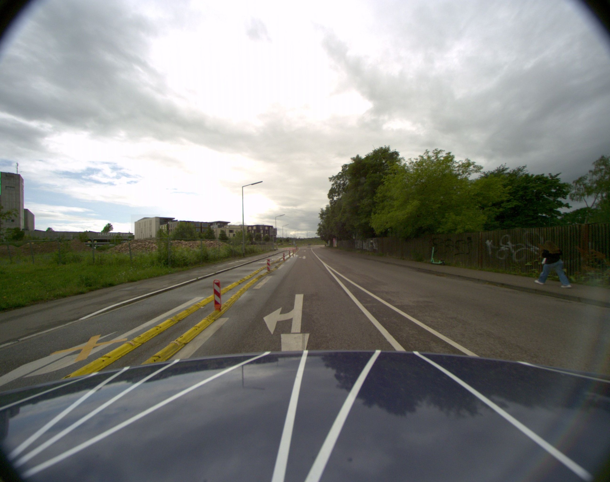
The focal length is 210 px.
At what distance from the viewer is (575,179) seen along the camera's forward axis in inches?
1949

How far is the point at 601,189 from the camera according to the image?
4605cm

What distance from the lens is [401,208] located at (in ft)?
50.7

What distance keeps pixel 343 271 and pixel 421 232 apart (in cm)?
790

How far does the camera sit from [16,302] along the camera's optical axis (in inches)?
226

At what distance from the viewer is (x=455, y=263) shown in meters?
13.2

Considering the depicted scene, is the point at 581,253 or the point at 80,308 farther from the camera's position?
the point at 581,253

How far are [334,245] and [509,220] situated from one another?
3958 cm

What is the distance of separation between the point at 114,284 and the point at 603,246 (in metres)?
17.4

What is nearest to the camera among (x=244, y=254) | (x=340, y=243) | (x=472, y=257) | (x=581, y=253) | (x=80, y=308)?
(x=80, y=308)

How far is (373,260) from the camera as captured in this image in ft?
64.4

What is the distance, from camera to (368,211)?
23178 mm

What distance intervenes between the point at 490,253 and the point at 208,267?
17007mm

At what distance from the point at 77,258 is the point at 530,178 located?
234 feet

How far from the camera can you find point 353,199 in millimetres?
24440

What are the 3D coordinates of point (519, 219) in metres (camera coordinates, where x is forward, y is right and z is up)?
(45.65, 45.49, 5.11)

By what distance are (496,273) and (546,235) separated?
2503 mm

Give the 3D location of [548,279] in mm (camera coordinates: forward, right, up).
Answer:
(7110, 8058, -1185)

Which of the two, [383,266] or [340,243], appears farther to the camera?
[340,243]

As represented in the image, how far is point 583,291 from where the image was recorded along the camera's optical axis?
6840 mm

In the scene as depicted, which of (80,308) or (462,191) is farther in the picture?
(462,191)

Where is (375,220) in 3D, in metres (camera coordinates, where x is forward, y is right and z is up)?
(18.38, 5.93, 1.92)

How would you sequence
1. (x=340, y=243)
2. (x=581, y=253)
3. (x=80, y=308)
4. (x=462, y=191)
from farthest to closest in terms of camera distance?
(x=340, y=243), (x=462, y=191), (x=581, y=253), (x=80, y=308)
